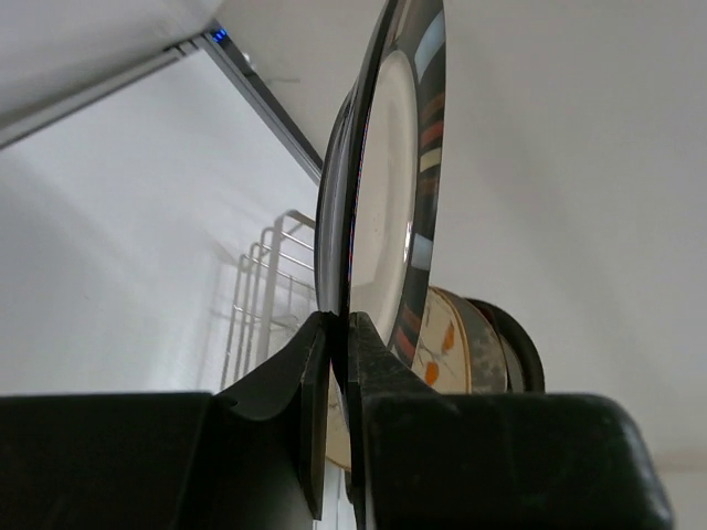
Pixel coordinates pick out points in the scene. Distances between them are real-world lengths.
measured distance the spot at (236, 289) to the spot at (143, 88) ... 24.4 centimeters
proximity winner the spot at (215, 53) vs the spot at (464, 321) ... The spot at (464, 321)
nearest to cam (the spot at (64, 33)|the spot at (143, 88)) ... The spot at (64, 33)
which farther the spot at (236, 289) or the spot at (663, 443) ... The spot at (663, 443)
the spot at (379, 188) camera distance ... 22.4 centimeters
